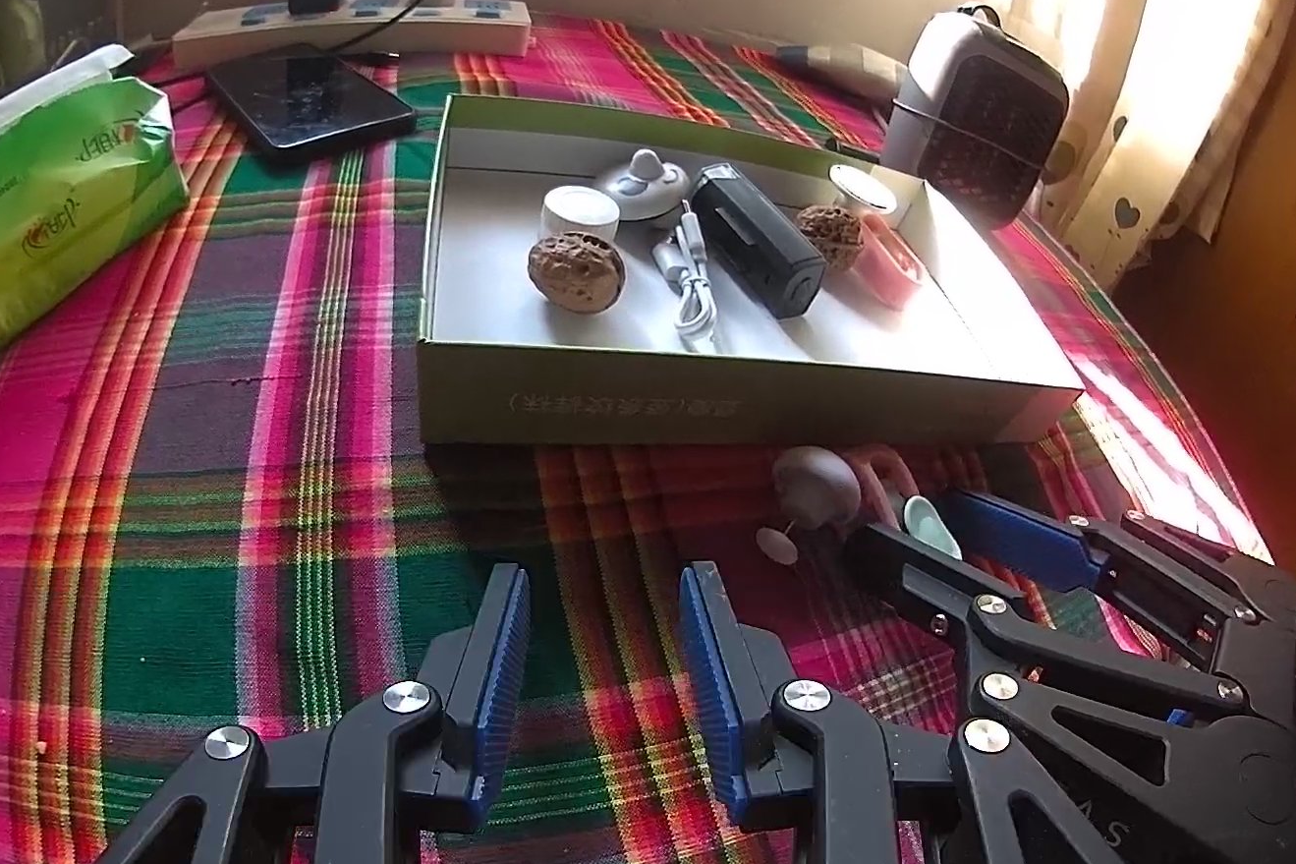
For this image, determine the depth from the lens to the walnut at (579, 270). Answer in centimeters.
17.1
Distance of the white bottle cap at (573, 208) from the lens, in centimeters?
19.7
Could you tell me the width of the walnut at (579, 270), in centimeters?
2.9
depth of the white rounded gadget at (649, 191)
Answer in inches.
8.4
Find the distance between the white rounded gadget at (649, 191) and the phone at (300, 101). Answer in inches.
7.4
